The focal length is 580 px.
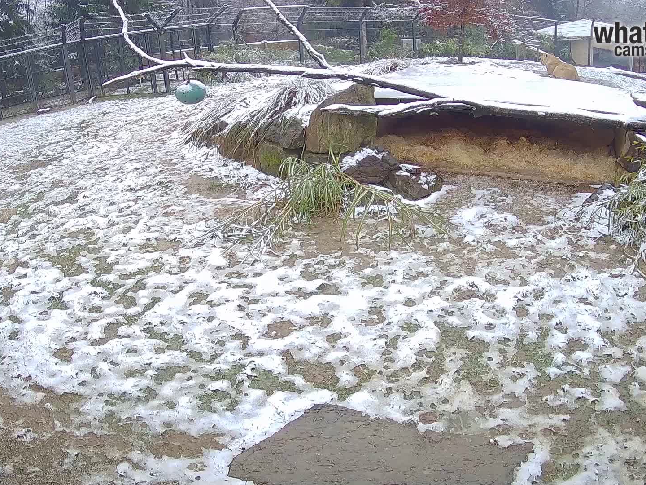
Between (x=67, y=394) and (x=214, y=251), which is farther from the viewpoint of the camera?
(x=214, y=251)

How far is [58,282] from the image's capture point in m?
3.73

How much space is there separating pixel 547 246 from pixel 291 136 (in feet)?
7.91

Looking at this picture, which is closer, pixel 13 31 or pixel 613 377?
pixel 613 377

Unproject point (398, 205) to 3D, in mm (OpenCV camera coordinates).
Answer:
(560, -280, 4352)

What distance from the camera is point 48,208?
507 centimetres

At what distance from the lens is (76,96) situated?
11.4m

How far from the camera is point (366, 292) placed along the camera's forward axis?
3490mm

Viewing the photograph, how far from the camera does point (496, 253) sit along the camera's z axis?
3.90 metres

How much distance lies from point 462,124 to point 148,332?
3.49 metres

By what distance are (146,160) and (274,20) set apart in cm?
1045

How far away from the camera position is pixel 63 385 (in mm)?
2788

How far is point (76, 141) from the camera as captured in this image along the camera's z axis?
24.4 feet

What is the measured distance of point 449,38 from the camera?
1523 cm

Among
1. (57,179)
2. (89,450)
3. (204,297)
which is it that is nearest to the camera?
(89,450)

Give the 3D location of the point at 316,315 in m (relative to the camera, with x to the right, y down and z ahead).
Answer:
(-0.04, 0.42, 3.28)

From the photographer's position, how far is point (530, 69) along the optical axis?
10178 millimetres

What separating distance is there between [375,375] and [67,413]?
57.8 inches

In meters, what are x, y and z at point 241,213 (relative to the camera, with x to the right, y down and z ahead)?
(-0.65, -0.23, 4.50)

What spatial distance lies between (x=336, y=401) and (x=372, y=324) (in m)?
0.63

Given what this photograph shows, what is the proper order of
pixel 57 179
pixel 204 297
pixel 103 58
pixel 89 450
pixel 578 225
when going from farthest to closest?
pixel 103 58 → pixel 57 179 → pixel 578 225 → pixel 204 297 → pixel 89 450

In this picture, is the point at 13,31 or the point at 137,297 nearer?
the point at 137,297

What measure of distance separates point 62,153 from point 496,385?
610 cm
